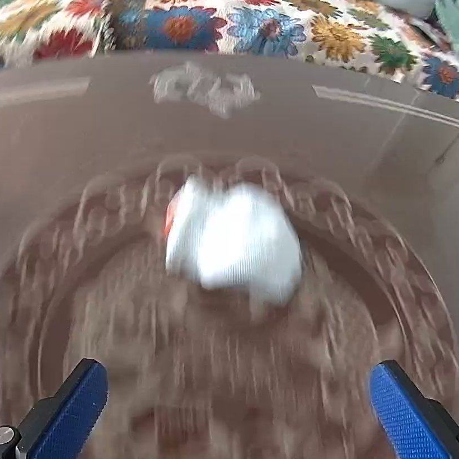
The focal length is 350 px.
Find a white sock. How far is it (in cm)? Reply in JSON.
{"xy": [233, 244], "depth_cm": 20.6}
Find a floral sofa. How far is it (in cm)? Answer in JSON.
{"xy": [188, 20], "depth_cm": 54.3}
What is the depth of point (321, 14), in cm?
63.6
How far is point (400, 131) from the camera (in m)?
0.359
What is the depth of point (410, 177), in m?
0.323
